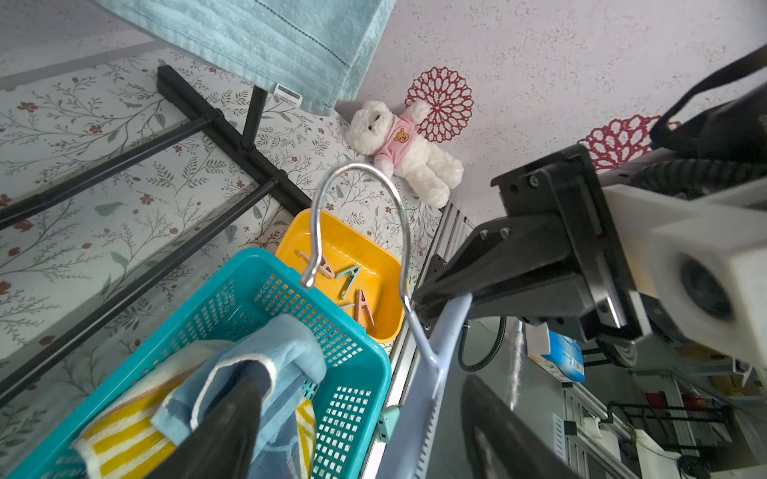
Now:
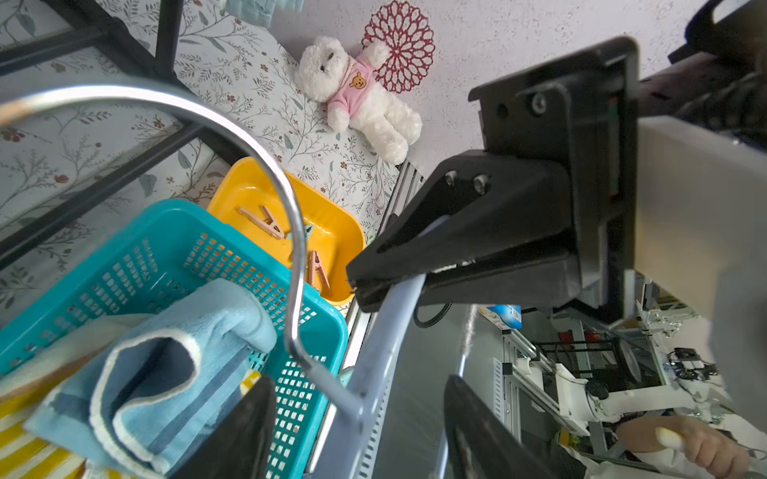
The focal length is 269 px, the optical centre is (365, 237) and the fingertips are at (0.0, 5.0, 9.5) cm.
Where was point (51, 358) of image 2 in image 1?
[165, 370]
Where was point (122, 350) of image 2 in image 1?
[220, 368]
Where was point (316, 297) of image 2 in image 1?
[363, 333]
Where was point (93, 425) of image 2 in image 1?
[192, 427]
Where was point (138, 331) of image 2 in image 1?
[232, 353]
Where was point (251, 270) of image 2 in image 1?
[308, 307]
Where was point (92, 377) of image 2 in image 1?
[193, 388]
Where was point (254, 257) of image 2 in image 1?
[310, 295]
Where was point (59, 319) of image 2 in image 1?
[172, 341]
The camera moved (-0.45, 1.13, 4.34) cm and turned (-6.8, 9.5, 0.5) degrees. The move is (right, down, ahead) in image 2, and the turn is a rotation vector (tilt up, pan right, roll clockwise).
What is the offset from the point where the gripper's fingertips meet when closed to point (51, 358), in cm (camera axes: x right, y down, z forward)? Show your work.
Same point in image 1: (165, 370)
Lens distortion: small
Without the rotation = (165, 370) rotated by (6.8, -9.5, -0.5) degrees = (101, 351)
Disparity in x = 101 - 51 = 50 px
Pixels from centre = 101 - 365 = -264 px
Depth = (focal length · move right - pixels from centre · move ahead) / disparity = (269 · (-0.45) - (-264) · 4.34) / 50 = (-121.05 - (-1145.76)) / 50 = 1024.71 / 50 = 20.5 cm
Right of the camera ≈ -24.1 cm
Down from the camera ≈ 8.8 cm
Offset = (right, down, depth) - fingertips = (-24.1, 8.8, 20.5) - (0.0, 5.0, 9.5) = (-24.1, 3.8, 11.0) cm
Would closing now pinch that exact spot? no
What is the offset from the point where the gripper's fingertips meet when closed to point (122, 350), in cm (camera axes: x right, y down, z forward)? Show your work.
Same point in image 1: (220, 368)
Lens distortion: small
Without the rotation = (220, 368) rotated by (6.8, -9.5, -0.5) degrees = (167, 344)
Disparity in x = 167 - 122 = 45 px
Pixels from centre = 167 - 365 = -198 px
Depth = (focal length · move right - pixels from centre · move ahead) / disparity = (269 · (-0.45) - (-198) · 4.34) / 45 = (-121.05 - (-859.32)) / 45 = 738.27 / 45 = 16.4 cm
Right of the camera ≈ -14.8 cm
Down from the camera ≈ 6.5 cm
Offset = (right, down, depth) - fingertips = (-14.8, 6.5, 16.4) - (0.0, 5.0, 9.5) = (-14.8, 1.5, 6.9) cm
Would closing now pinch that exact spot? no
